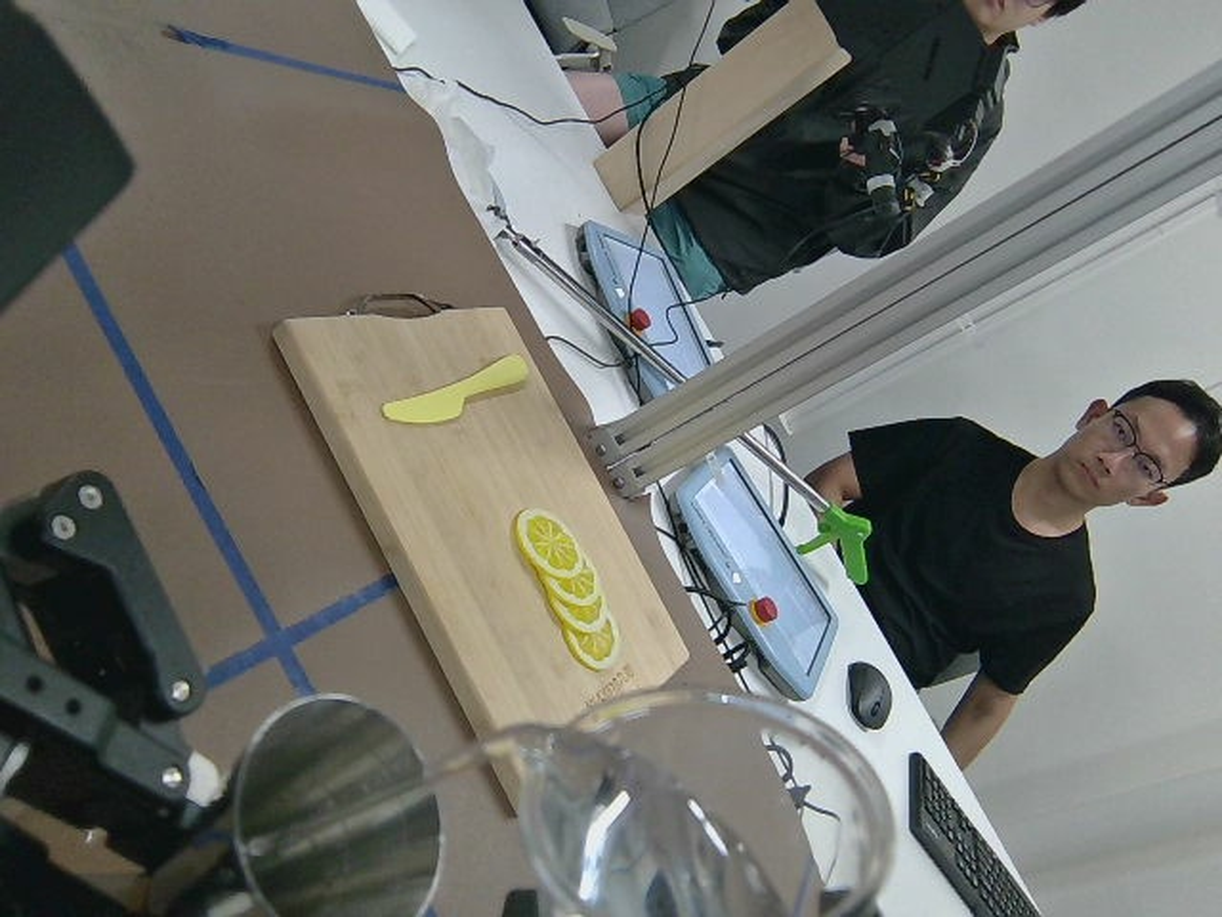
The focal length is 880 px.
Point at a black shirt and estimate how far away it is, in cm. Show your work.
Location: (965, 581)
Edge pixels: (958, 419), (988, 675)
Apparent span = √((988 - 958)² + (675 - 419)²) = 258 px
Physical span ≈ 49.4 cm
Depth = focal length · physical span / apparent span = 880 · 49.4 / 258 = 168.5 cm
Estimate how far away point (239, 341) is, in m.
0.523
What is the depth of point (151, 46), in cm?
57.8
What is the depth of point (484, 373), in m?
0.661
